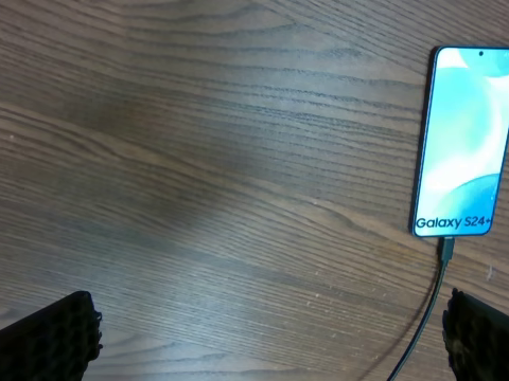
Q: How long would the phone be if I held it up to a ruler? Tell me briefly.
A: Taking its longest dimension, the phone measures about 156 mm.
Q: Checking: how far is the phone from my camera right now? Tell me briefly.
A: The scene depth at the phone is 270 mm.
